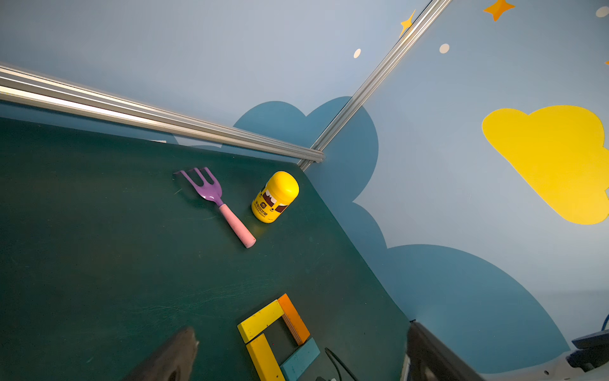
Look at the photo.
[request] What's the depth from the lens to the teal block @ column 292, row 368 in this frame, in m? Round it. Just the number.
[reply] 0.35
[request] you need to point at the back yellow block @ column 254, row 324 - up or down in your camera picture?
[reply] down
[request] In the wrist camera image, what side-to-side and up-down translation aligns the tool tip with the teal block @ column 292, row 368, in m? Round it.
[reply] left: 0.01, down: 0.29
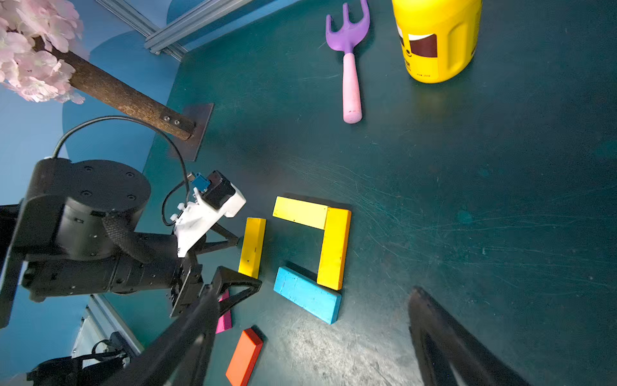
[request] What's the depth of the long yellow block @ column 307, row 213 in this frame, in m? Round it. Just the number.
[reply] 0.30
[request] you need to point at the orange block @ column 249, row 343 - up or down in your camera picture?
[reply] down
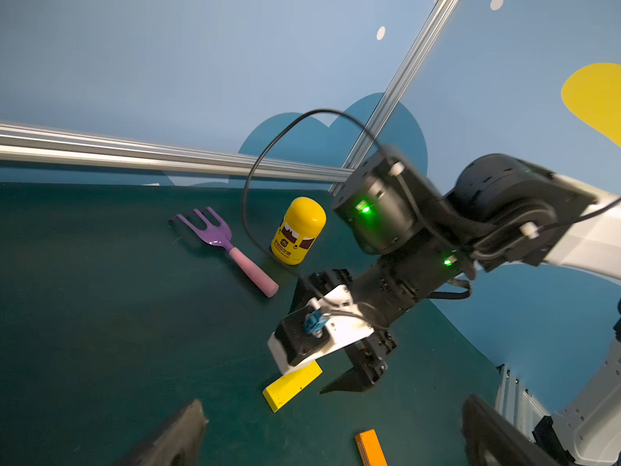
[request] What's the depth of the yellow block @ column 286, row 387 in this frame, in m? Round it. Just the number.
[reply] 0.33
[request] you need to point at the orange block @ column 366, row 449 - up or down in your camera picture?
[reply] down
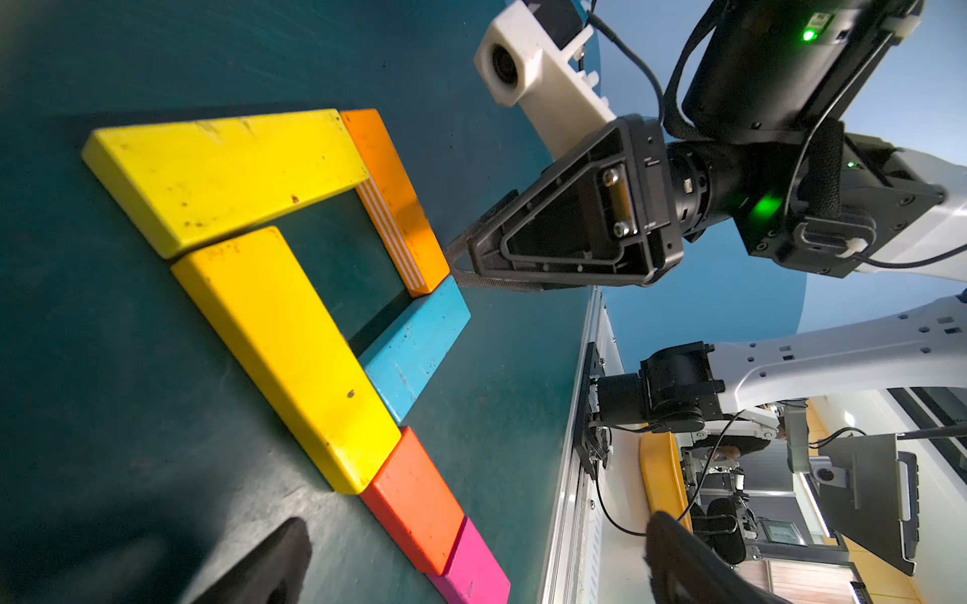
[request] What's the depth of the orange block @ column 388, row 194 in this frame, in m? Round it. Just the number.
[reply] 0.16
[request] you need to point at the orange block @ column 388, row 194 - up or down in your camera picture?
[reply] up
